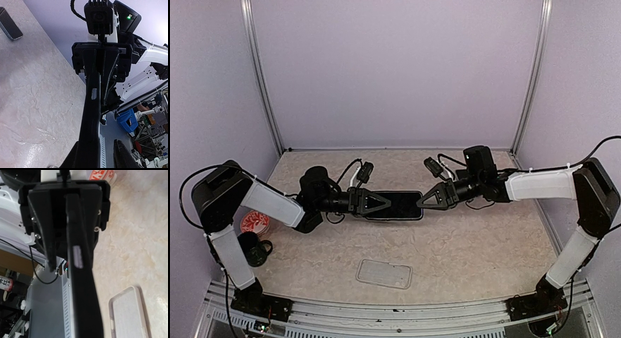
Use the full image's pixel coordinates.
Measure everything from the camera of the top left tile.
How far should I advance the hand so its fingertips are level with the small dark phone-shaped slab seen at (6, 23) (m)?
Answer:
0.281 metres
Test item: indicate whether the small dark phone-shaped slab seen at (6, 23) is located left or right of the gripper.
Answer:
left
